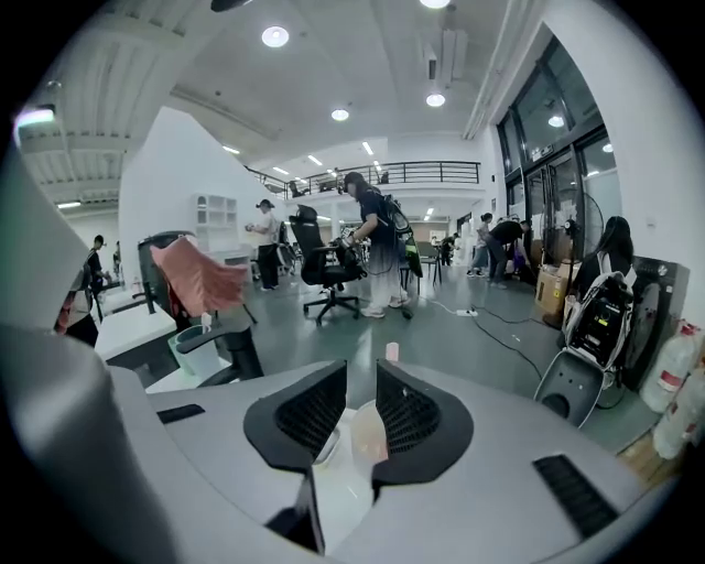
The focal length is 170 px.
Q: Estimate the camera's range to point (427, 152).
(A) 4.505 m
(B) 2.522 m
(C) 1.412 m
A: (A) 4.505 m
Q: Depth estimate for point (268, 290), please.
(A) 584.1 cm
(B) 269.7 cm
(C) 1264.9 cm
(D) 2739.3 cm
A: (B) 269.7 cm
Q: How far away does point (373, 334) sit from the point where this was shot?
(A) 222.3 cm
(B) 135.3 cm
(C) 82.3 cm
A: (B) 135.3 cm
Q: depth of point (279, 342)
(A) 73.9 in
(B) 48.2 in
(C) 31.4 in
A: (B) 48.2 in
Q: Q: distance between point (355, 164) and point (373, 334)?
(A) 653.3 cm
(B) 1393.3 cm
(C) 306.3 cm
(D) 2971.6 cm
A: (A) 653.3 cm
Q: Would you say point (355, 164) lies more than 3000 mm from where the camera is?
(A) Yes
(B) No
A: (A) Yes
